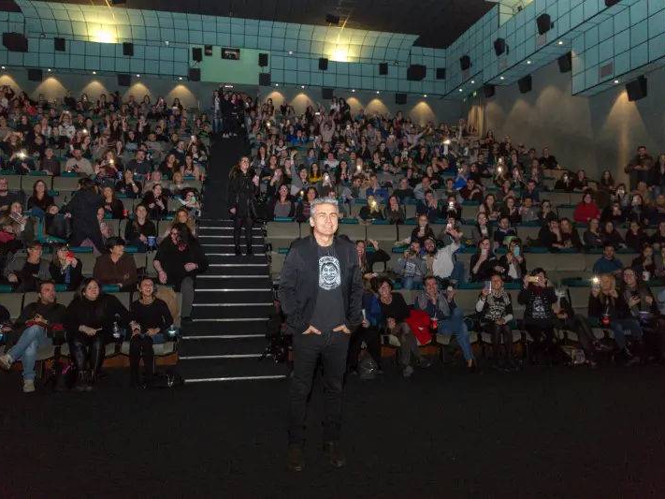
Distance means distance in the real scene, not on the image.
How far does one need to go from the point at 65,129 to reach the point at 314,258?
1339cm

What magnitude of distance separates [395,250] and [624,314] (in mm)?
3638

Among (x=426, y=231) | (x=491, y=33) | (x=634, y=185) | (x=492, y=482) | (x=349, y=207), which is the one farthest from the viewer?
(x=491, y=33)

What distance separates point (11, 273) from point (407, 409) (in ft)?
18.2

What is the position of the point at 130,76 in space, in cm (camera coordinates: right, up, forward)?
(-874, 748, 2366)

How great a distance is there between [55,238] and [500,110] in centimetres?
1772

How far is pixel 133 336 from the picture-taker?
20.4 ft

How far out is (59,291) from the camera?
717 centimetres

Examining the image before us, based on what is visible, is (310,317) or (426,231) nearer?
(310,317)

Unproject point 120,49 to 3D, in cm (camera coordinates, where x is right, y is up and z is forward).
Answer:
(-911, 858, 2346)

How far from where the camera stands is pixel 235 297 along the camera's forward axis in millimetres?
8311

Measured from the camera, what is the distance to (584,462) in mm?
3707

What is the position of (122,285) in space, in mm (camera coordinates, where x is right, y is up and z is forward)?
(-2869, -484, 7458)

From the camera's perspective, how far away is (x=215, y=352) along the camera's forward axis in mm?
6932

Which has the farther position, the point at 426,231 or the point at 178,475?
the point at 426,231

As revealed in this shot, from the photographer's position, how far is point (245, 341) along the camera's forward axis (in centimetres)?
726

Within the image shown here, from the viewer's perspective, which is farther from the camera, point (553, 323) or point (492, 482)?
point (553, 323)

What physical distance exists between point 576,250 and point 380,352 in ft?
16.9

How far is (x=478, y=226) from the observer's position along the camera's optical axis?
10.2 metres

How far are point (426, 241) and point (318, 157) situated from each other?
21.4 feet

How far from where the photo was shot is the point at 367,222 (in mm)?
10188

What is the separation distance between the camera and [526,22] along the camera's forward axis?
689 inches

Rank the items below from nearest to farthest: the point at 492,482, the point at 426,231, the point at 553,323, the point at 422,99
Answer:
the point at 492,482 < the point at 553,323 < the point at 426,231 < the point at 422,99
